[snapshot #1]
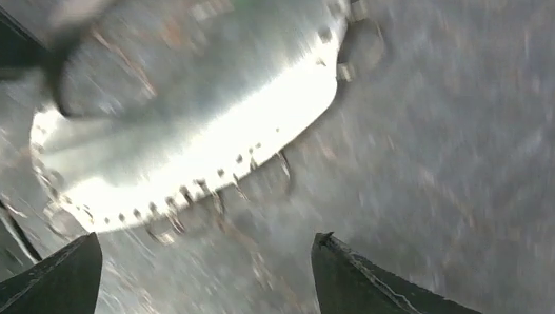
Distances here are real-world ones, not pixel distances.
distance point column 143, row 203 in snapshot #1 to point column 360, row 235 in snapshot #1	9.6 centimetres
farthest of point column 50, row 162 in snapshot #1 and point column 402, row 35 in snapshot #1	point column 50, row 162 in snapshot #1
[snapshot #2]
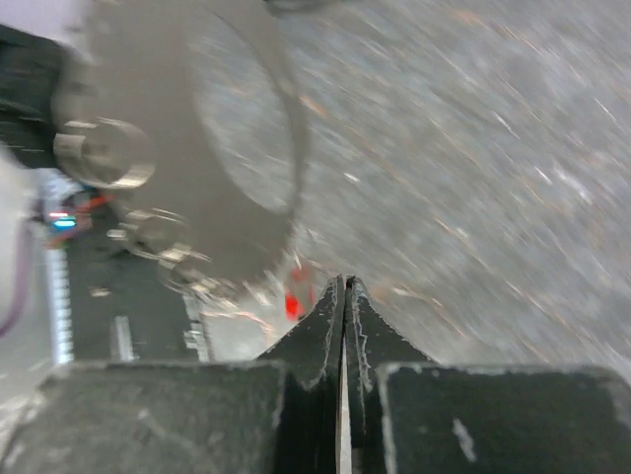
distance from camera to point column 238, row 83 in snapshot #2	45.6 centimetres
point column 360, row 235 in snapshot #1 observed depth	16.7 centimetres
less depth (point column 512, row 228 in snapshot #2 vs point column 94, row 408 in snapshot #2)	point column 94, row 408 in snapshot #2
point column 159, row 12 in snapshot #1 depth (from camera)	20.0 centimetres
